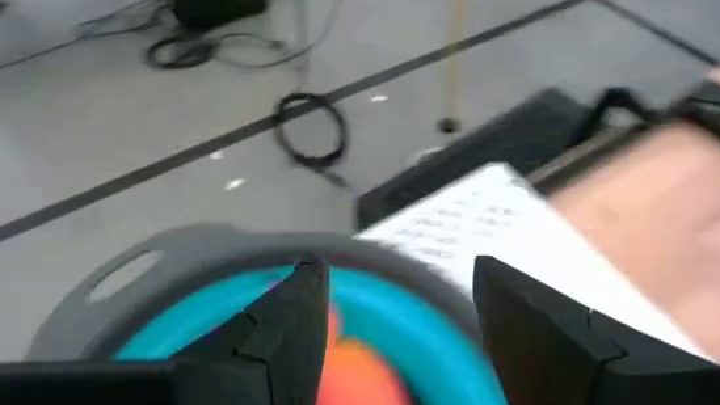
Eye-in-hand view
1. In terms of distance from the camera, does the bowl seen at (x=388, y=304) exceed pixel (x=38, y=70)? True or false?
False
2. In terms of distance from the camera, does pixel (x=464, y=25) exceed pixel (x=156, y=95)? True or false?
True
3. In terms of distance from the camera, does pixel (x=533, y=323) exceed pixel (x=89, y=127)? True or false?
False
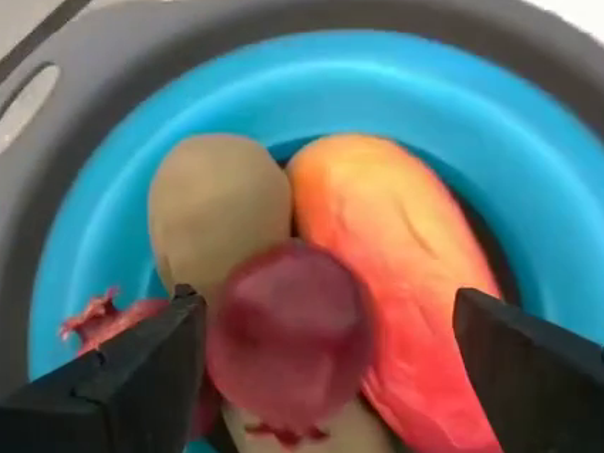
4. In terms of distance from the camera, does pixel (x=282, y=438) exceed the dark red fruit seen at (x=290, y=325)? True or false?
True
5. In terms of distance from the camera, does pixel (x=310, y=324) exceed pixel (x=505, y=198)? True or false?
False
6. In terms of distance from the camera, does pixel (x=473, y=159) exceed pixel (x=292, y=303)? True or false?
True
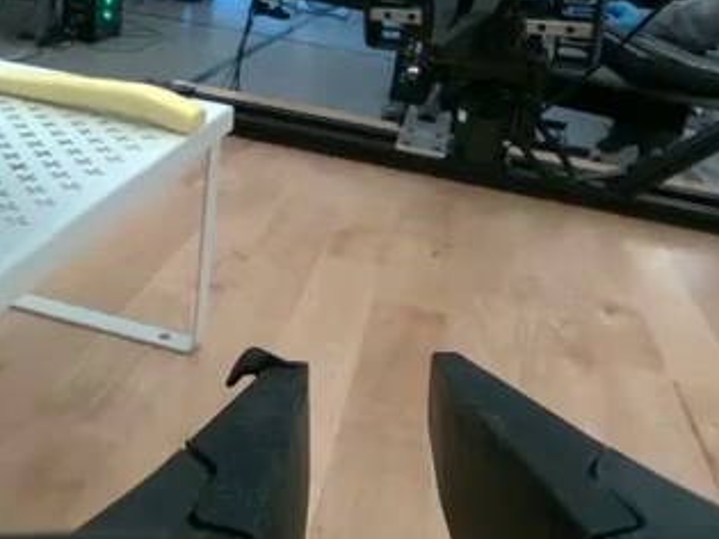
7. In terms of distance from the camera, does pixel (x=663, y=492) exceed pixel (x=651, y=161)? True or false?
False
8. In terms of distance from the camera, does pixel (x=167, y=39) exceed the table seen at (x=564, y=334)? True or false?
True
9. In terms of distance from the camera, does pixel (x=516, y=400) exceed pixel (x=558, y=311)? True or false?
False
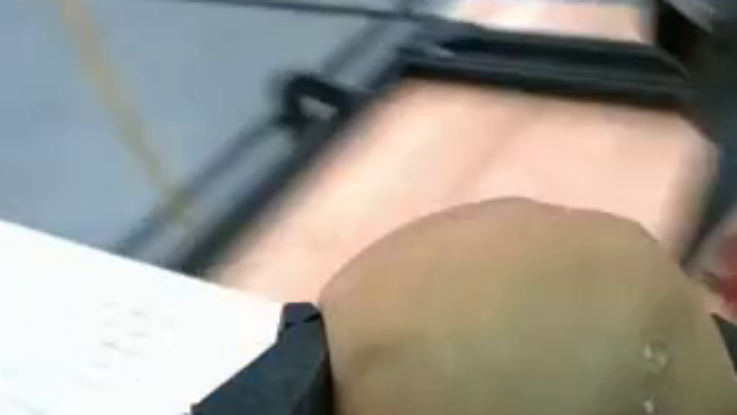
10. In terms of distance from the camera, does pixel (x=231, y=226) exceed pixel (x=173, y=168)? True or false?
False
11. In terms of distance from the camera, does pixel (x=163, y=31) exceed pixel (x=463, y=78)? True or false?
True
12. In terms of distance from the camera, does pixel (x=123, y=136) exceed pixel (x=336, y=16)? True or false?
False
